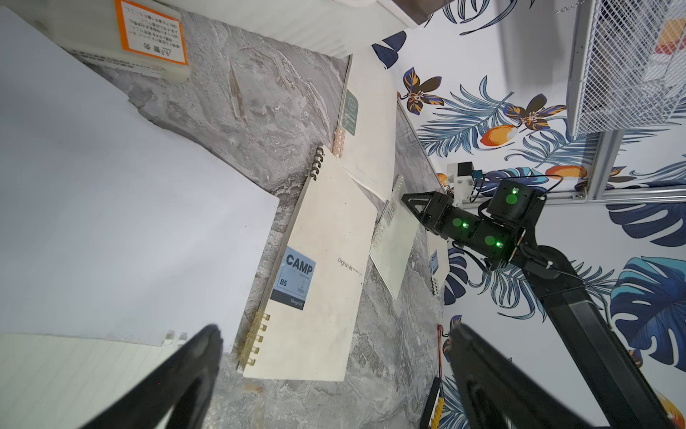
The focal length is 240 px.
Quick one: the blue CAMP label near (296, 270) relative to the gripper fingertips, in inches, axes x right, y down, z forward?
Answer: (-2.0, 1.0, 7.7)
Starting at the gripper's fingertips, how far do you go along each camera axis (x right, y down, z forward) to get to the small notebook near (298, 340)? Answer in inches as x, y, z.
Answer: (-1.9, 4.1, 7.5)
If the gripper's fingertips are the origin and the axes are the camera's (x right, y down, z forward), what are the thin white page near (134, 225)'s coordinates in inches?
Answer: (-5.8, -1.4, 3.1)
